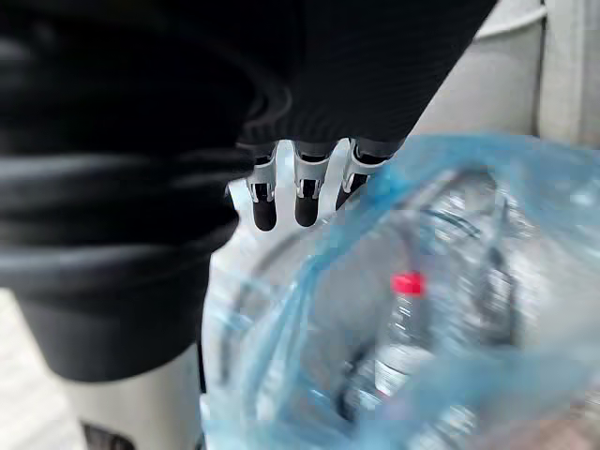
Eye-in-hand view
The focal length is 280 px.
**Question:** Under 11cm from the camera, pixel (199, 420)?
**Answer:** yes

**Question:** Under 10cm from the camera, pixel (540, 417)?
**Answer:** no

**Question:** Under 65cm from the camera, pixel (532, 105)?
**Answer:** yes

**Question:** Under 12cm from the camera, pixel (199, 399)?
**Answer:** yes

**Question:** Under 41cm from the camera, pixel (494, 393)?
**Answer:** yes

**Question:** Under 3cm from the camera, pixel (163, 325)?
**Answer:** no

